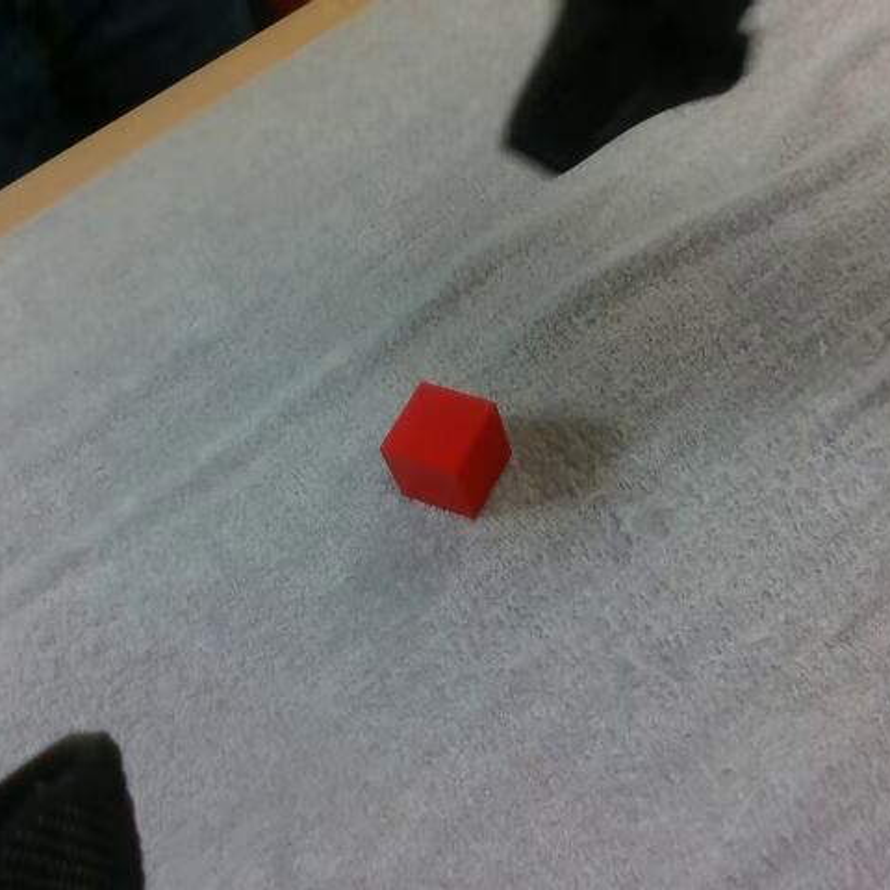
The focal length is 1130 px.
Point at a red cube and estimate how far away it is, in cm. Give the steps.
Position in the image: (445, 449)
Opposite edges: (395, 422), (500, 474)
Size in the image = sqrt((500 - 395)^2 + (474 - 422)^2) = 117 px
Actual size: about 5.4 cm
Distance from the camera = focal length * actual size / size in the image = 1130 * 5.4 / 117 = 52.2 cm
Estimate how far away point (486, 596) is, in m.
0.487
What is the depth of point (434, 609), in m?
0.484
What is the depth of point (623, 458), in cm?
51.7
